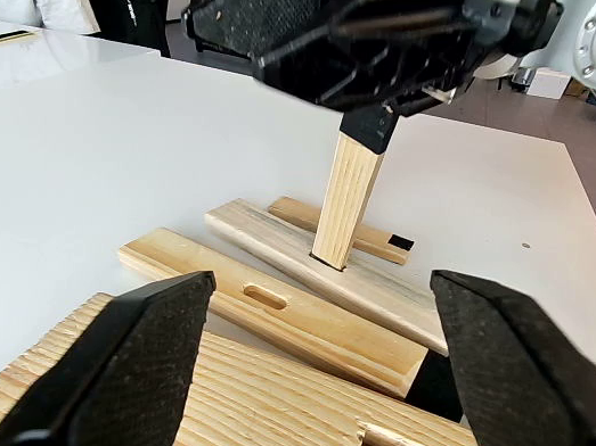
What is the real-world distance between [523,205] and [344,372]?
308 mm

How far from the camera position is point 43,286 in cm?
23.9

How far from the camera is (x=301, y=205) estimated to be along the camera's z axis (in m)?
0.323

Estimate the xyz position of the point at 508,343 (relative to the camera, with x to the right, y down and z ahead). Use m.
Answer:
(0.039, 0.022, 0.060)

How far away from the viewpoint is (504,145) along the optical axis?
0.506m

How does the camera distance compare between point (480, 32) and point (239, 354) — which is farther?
point (239, 354)

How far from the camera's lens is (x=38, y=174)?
34.7 cm

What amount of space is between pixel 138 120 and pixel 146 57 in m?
0.305

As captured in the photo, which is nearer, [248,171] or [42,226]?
[42,226]

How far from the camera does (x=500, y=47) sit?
14.9cm

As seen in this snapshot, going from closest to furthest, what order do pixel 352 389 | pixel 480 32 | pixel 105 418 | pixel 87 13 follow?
pixel 105 418
pixel 480 32
pixel 352 389
pixel 87 13

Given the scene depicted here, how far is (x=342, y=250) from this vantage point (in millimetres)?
239

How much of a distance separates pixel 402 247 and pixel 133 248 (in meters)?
0.207

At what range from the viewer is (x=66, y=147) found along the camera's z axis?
0.393 meters

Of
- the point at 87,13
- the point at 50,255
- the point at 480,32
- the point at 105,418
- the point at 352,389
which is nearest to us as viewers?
the point at 105,418

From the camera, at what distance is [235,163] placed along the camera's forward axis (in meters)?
0.398

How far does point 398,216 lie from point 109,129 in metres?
0.354

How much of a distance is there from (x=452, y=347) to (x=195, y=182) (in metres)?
0.319

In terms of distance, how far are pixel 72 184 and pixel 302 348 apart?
0.277 metres

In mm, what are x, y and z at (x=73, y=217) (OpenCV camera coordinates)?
(-187, -3, 300)

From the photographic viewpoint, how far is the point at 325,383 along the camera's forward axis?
0.173 m

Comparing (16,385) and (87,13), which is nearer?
(16,385)

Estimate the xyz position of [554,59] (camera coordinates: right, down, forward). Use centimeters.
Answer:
(13.2, -8.4, 18.1)
